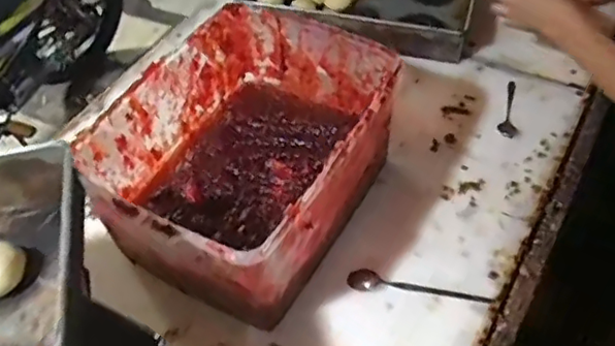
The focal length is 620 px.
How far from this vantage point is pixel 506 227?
2.767 feet

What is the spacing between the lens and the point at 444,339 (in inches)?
29.30

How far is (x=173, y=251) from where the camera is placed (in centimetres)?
69.9

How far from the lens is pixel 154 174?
0.877m

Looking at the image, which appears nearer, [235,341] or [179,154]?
[235,341]

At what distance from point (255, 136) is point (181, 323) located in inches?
11.14

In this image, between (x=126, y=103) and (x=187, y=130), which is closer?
(x=126, y=103)

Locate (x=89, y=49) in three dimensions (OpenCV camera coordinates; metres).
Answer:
(-0.951, -0.539, 2.704)

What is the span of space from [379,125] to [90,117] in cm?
59.6

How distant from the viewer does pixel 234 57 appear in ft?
3.179

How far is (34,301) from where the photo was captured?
558 mm

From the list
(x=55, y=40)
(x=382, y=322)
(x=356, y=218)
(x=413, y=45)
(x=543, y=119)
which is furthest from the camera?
(x=55, y=40)

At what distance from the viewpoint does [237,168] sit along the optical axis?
867mm

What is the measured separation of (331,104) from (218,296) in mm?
347

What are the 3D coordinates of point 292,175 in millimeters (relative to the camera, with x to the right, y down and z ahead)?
(-20, 3, 849)

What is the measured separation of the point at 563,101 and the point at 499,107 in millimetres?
102

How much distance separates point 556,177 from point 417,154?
20.1 centimetres

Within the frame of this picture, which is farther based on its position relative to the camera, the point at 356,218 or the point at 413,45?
the point at 413,45

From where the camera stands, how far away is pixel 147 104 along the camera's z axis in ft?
2.736

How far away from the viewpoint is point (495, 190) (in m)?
0.886

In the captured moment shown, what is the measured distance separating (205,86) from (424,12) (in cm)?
51.4

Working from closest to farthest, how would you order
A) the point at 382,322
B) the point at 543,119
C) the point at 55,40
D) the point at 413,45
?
the point at 382,322 → the point at 543,119 → the point at 413,45 → the point at 55,40

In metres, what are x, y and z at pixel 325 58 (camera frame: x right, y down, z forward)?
(0.026, -0.165, 0.895)
